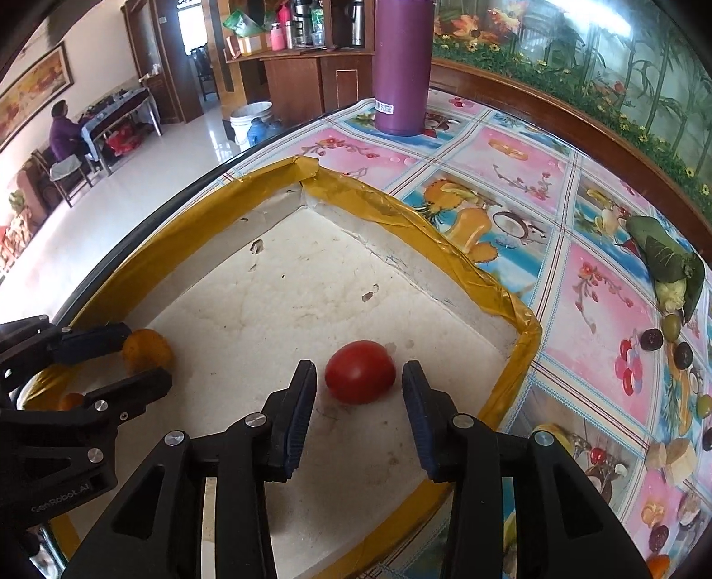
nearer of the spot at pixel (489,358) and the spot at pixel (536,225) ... the spot at pixel (489,358)
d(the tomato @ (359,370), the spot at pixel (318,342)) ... 0.041 m
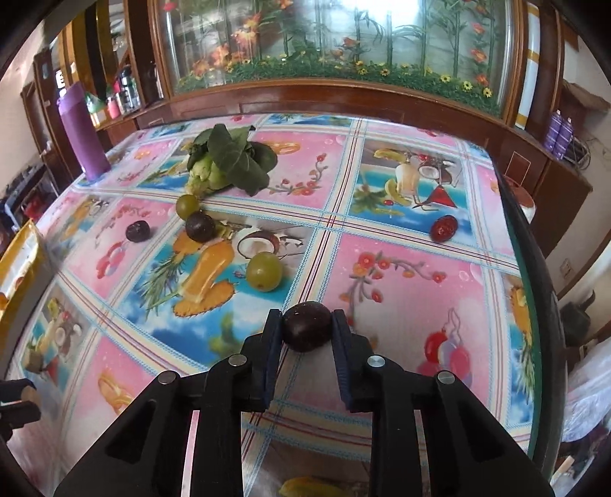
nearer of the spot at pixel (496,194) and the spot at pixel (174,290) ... the spot at pixel (174,290)
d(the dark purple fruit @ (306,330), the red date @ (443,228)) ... 0.136 m
